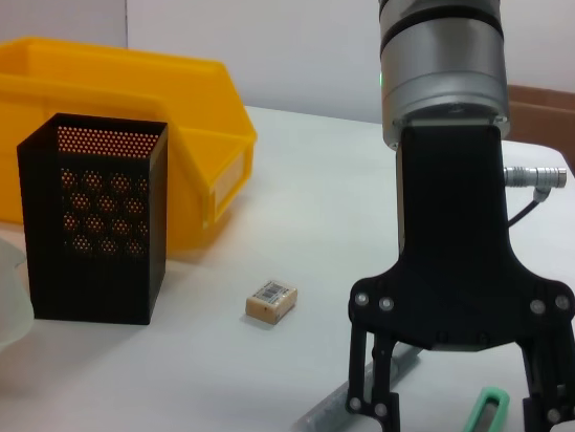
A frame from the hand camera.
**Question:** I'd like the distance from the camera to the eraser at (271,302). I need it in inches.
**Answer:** 15.9 in.

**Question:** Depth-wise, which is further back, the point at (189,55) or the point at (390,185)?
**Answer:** The point at (189,55).

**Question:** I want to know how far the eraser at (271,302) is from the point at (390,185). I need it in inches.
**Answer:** 11.4 in.

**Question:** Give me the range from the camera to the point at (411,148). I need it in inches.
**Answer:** 10.1 in.

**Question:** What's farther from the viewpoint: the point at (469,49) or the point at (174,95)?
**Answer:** The point at (174,95).

